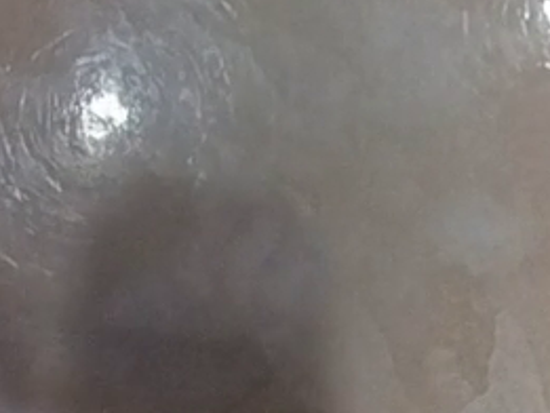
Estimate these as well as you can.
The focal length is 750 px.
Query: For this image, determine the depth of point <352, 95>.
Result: about 0.117 m
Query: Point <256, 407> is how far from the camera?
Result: about 0.114 m
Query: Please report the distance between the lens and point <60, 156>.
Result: about 0.110 m
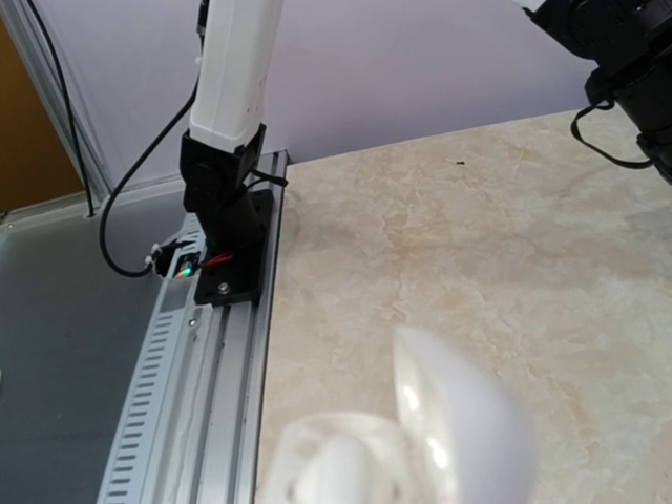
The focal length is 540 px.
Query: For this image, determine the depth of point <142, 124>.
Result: about 0.746 m
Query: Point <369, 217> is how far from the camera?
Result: about 0.594 m
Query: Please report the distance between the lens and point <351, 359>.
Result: about 0.437 m
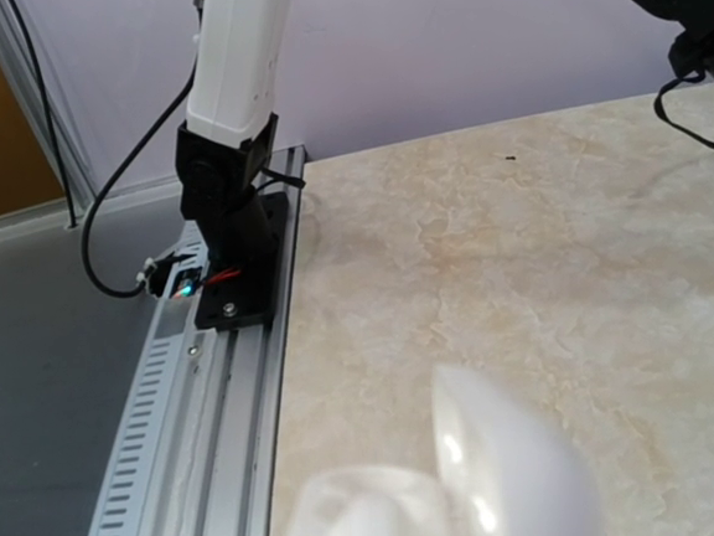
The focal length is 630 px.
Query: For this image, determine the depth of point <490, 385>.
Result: about 0.415 m
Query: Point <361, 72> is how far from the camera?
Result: about 0.723 m
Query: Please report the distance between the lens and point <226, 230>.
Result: about 0.551 m
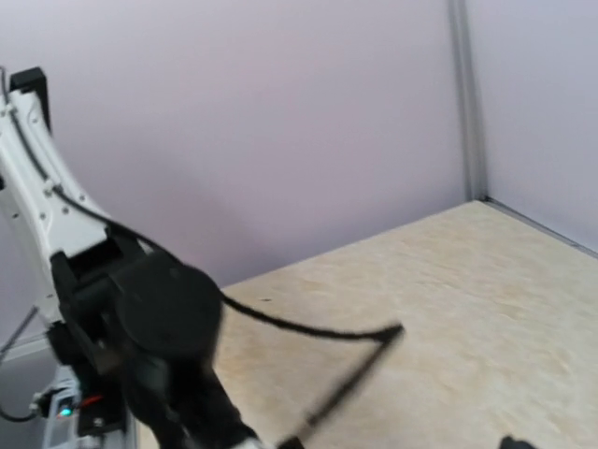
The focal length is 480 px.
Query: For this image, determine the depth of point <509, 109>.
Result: about 0.831 m
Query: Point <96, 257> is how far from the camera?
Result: about 0.333 m
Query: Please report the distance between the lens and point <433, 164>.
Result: about 0.957 m
